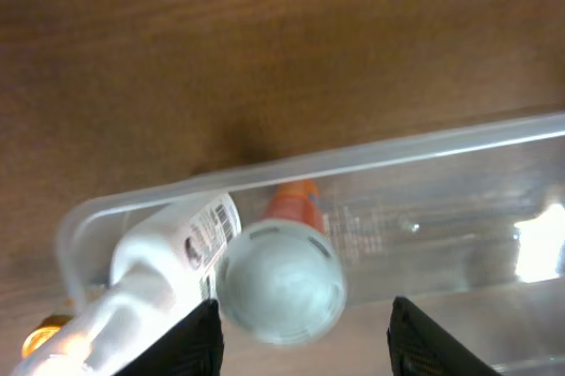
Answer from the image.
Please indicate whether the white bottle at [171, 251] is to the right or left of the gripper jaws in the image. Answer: left
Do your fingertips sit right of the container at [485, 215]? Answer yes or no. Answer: no
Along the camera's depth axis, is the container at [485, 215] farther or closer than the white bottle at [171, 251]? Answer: farther
